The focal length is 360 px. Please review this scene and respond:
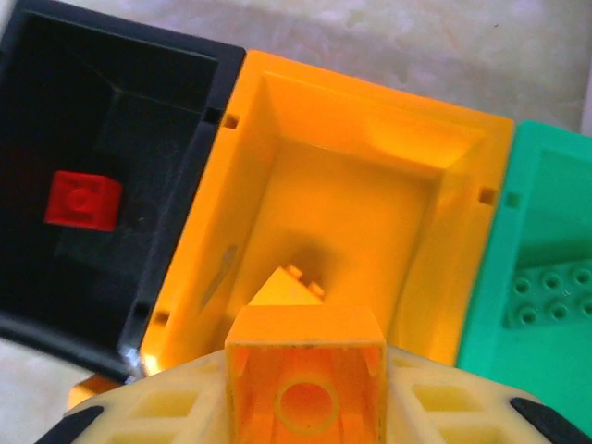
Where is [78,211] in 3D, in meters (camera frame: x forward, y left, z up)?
(0.215, 0.133, 0.007)

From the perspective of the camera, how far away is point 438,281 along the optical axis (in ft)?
0.511

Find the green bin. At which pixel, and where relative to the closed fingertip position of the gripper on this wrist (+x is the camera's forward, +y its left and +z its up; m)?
(499, 268), offset (0.049, -0.078, 0.018)

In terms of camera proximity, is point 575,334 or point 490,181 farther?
point 575,334

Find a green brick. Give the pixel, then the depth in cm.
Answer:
(546, 296), 19.2 cm

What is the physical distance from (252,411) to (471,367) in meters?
0.099

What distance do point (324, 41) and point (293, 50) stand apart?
21mm

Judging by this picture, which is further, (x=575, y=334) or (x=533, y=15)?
(x=533, y=15)

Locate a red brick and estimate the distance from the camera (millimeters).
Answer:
[83, 200], 215 millimeters

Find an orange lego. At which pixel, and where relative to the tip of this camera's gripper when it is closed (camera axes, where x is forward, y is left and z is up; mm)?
(307,375), offset (-20, 0, 6)

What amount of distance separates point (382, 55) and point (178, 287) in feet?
0.638

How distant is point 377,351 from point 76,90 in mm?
231

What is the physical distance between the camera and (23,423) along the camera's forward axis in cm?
22.9

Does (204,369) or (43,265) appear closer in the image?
(204,369)

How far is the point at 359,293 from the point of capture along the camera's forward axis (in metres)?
0.218

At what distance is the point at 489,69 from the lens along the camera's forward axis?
0.231 meters

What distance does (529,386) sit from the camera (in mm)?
206

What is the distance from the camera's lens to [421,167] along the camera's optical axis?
0.679 ft

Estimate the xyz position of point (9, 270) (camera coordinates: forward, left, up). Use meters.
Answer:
(0.207, 0.168, -0.028)

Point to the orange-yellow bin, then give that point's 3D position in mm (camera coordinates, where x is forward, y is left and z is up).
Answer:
(342, 157), at (225, -27, 40)

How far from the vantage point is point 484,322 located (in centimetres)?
13.9

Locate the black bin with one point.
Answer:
(155, 233)

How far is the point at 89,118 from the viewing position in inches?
9.04
